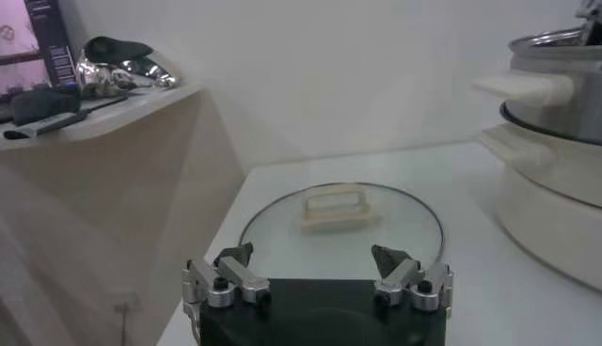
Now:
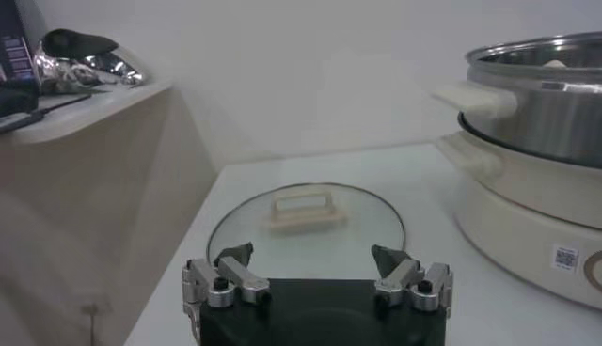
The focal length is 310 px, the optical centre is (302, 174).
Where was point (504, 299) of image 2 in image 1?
[559, 302]
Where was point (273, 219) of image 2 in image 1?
[304, 217]
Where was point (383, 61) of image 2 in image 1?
[414, 58]
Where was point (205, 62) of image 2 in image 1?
[235, 64]
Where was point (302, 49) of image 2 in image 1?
[331, 48]
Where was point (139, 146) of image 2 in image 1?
[171, 148]
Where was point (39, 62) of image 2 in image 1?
[81, 69]
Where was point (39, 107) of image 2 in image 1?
[82, 109]
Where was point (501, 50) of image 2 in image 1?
[548, 38]
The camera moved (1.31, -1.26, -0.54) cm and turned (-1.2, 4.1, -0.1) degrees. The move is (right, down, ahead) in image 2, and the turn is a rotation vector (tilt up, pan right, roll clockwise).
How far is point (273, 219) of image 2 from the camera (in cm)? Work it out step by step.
Match in image 1: (304, 217)
Lens distortion: small
With the camera's turn undone = (304, 217) rotated by (1.2, -4.1, 0.1) degrees = (282, 210)
Shift in x = 282 - 273 = 9 px, too small to triangulate
Estimated depth ~ 43.5 cm
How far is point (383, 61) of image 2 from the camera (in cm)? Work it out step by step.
Match in image 1: (414, 58)
Lens distortion: small
With the camera's turn undone = (414, 58) rotated by (1.2, -4.1, 0.1) degrees = (390, 53)
Shift in y = 53 - 61 = -8 px, too small to triangulate
Estimated depth ~ 62.0 cm
